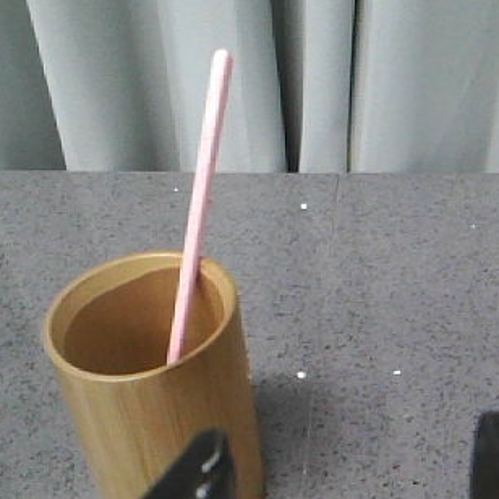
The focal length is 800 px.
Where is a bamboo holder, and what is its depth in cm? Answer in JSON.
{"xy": [136, 407], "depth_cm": 30.9}
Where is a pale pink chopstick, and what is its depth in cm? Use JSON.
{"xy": [224, 62], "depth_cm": 34.5}
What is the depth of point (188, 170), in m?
0.70
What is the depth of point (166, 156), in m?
0.71
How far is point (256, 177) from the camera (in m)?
0.66
